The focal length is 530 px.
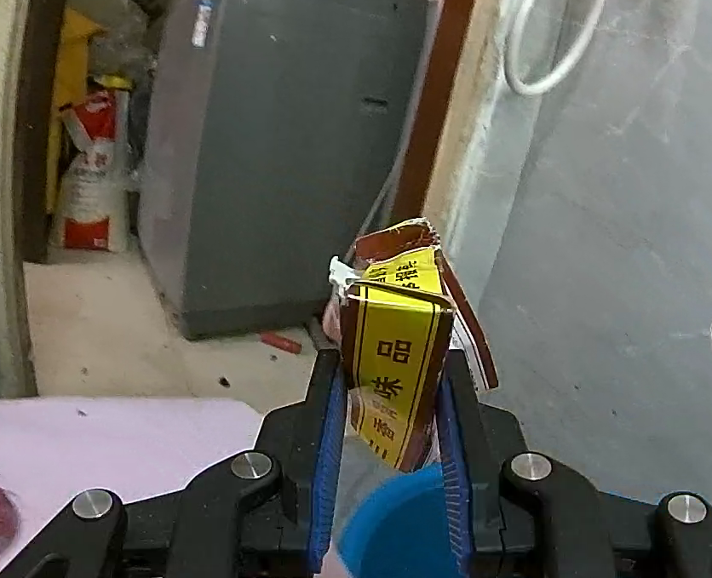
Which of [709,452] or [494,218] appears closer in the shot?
[709,452]

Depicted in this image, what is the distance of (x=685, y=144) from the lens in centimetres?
59.9

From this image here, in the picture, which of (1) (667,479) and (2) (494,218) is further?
(2) (494,218)

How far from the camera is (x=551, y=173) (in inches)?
32.34

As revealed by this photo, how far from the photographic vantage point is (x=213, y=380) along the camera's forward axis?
109.0cm

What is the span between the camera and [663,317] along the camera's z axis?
25.66 inches

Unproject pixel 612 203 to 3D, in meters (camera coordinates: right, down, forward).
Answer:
(0.390, -0.124, 0.719)

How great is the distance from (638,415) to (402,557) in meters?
0.463

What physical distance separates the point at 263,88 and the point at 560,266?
0.660m

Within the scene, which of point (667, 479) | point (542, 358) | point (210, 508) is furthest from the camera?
point (542, 358)

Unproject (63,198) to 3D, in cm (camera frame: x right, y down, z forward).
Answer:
(-87.4, -24.5, 136.5)

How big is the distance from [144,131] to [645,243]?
1.350 meters

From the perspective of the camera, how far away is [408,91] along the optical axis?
1157mm

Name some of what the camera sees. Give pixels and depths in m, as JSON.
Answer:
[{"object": "crumpled brown-and-yellow snack wrapper", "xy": [396, 340], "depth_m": 0.104}, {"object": "pink flowered cloth", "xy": [111, 443], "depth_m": 0.252}]

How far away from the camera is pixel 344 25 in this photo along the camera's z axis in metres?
0.997

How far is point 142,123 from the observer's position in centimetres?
141.3

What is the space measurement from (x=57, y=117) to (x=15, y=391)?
0.926 metres

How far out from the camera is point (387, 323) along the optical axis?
10.3 cm
